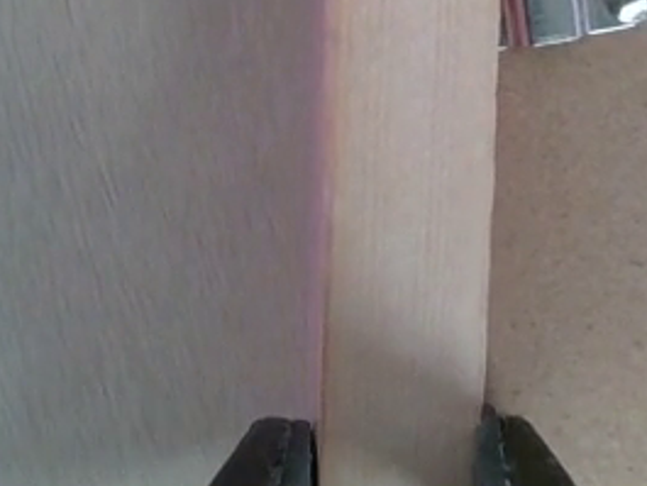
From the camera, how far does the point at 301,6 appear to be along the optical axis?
0.314 ft

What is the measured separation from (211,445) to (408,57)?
0.052 m

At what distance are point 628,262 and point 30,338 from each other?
0.063m

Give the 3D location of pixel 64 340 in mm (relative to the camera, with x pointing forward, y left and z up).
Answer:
(103, 27, -10)

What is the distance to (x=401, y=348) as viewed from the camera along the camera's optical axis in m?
0.084

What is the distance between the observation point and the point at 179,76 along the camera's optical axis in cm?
9.7

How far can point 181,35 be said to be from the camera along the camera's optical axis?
3.76 inches

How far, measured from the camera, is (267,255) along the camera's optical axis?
0.102 metres

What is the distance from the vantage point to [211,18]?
95 millimetres

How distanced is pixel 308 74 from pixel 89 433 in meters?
0.045

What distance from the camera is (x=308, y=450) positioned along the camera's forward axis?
0.089 metres

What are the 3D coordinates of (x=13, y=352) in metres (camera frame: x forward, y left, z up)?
(0.103, 0.032, -0.011)

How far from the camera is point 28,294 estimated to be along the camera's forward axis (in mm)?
102

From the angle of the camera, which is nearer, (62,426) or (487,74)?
(487,74)

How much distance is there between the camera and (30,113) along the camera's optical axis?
0.097 m

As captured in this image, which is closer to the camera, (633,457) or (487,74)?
(487,74)

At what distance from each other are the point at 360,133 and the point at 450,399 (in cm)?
2.6

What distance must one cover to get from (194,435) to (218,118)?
3.5 cm

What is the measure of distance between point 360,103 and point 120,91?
3.1cm

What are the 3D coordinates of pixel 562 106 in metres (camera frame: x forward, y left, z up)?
(0.092, -0.024, 0.014)
